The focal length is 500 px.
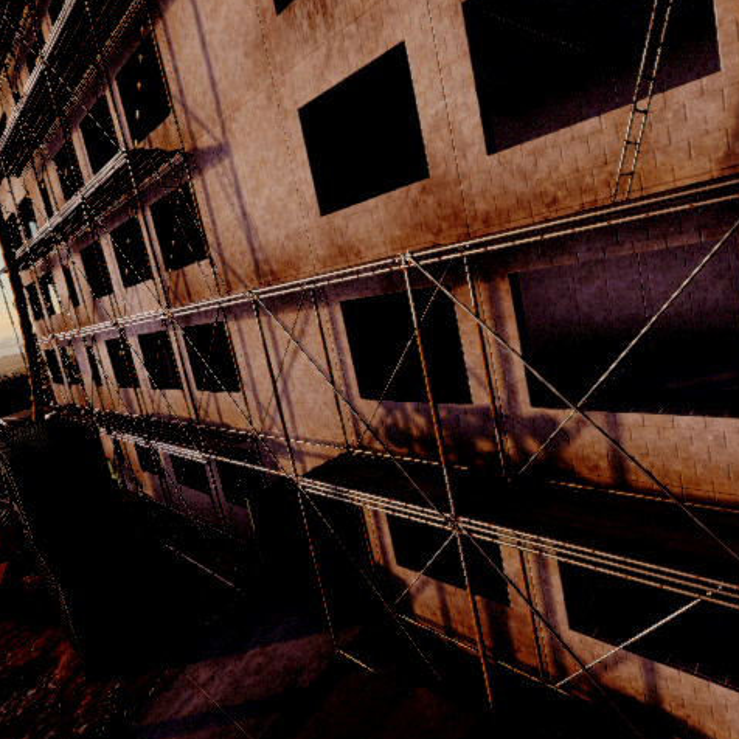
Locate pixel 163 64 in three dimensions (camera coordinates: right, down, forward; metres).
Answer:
(-5.36, -7.96, 12.34)

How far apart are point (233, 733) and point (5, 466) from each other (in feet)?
37.0

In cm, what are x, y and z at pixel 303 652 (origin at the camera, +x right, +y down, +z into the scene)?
(-148, 627, 1146)

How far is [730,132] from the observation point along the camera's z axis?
17.8ft

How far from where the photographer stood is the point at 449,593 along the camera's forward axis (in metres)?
10.8

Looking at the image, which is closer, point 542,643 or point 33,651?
point 542,643

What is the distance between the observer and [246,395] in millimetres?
14455

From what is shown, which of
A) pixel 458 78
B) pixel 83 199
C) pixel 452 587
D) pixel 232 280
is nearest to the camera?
pixel 458 78

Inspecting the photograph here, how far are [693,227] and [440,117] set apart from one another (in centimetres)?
402

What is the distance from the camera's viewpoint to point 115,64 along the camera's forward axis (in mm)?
14469

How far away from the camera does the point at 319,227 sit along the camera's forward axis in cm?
1035

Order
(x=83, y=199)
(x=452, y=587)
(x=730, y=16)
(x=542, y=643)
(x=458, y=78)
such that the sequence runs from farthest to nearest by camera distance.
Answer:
(x=83, y=199) > (x=452, y=587) > (x=542, y=643) > (x=458, y=78) > (x=730, y=16)

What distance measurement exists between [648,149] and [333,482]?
24.6 ft

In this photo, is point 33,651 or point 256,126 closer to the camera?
point 256,126

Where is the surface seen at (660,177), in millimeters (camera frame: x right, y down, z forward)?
(3537, -2349, 5989)

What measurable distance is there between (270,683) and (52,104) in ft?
63.8

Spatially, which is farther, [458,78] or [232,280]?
[232,280]

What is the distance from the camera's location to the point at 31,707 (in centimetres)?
1195

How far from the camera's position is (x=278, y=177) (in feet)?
35.4

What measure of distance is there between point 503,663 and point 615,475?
482cm

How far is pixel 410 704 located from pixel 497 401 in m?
5.16

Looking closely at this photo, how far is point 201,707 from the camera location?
10789mm

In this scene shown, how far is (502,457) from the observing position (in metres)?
8.51
